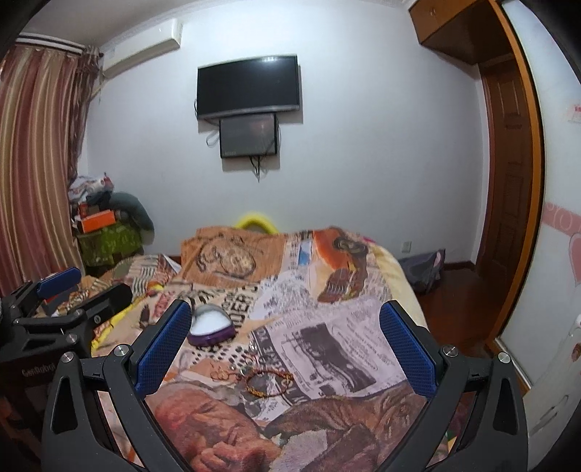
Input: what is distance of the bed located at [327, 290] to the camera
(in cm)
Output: 58.2cm
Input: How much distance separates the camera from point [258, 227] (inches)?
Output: 64.2in
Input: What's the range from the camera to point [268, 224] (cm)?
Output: 162.3cm
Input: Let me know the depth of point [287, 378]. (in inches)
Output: 10.7in
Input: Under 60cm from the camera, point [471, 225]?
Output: No
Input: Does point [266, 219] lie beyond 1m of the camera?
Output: Yes
